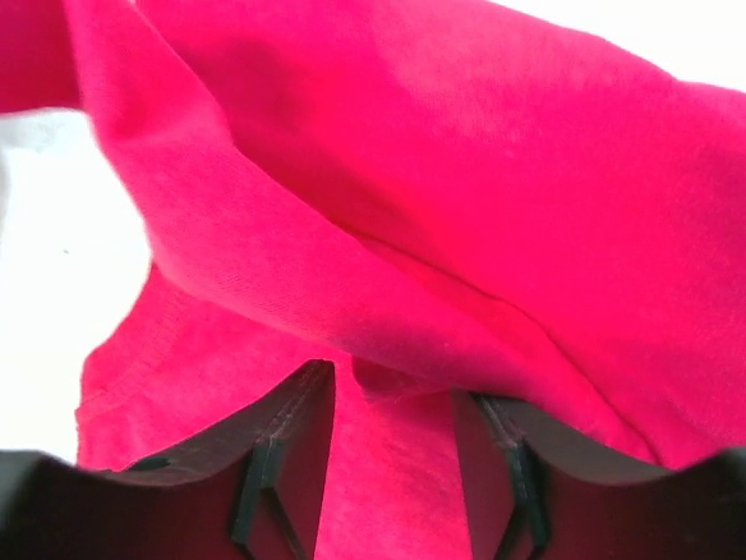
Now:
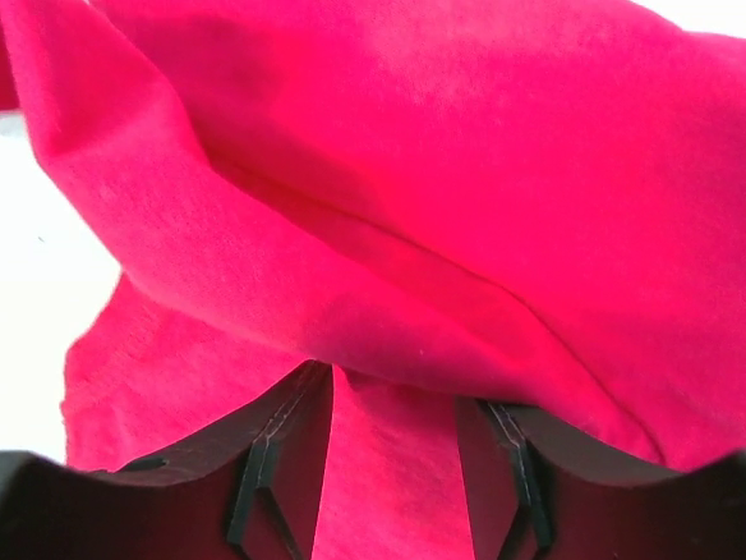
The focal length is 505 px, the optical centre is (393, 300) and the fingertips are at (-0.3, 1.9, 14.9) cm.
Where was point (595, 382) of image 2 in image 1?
[599, 395]
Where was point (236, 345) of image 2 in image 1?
[252, 358]
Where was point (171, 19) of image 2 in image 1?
[215, 46]
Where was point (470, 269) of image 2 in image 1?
[479, 289]
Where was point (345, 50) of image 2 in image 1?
[372, 83]
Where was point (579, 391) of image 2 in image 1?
[584, 402]
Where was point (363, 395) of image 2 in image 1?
[373, 407]
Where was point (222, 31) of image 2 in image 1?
[262, 59]
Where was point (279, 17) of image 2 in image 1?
[312, 50]
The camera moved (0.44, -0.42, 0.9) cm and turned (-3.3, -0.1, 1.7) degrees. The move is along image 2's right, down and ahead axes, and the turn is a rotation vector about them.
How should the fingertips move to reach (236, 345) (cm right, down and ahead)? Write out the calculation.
In image 1: (252, 358)
Lens distortion: small
With the camera's turn undone = (252, 358) rotated by (3.3, 0.1, -1.7) degrees = (255, 333)
Disparity in x = 255 - 236 = 19 px
Pixels from centre = 255 - 393 = -138 px
Depth = (focal length × move right - pixels from centre × move ahead) / disparity = (505 × 0.44 - (-138) × 0.9) / 19 = (222.2 - (-124.2)) / 19 = 346.4 / 19 = 18.2 cm
Right of the camera = (x - centre x) × depth / focal length = (236 - 393) × 18.2 / 505 = -5.7 cm
Down from the camera = (y - centre y) × depth / focal length = (345 - 300) × 18.2 / 505 = 1.6 cm
From the fingertips = (right, down, depth) - fingertips = (-5.7, 1.6, 18.2) - (-0.3, 1.9, 14.9) = (-5.4, -0.3, 3.3) cm
Is that point where the fingertips would close? no
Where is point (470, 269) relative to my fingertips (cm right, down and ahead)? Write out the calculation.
In image 1: (479, 289)
Lens distortion: small
With the camera's turn undone = (479, 289) rotated by (3.3, 0.1, -1.7) degrees = (479, 257)
Disparity in y = 257 - 269 = -12 px
Pixels from centre = 257 - 300 = -43 px
Depth = (focal length × move down - pixels from centre × move ahead) / disparity = (505 × (-0.42) - (-43) × 0.9) / (-12) = (-212.1 - (-38.7)) / (-12) = -173.4 / (-12) = 14.5 cm
Right of the camera = (x - centre x) × depth / focal length = (470 - 393) × 14.5 / 505 = 2.2 cm
Down from the camera = (y - centre y) × depth / focal length = (269 - 300) × 14.5 / 505 = -0.9 cm
From the fingertips = (right, down, depth) - fingertips = (2.2, -0.9, 14.5) - (-0.3, 1.9, 14.9) = (2.5, -2.8, -0.4) cm
Is that point where the fingertips would close? no
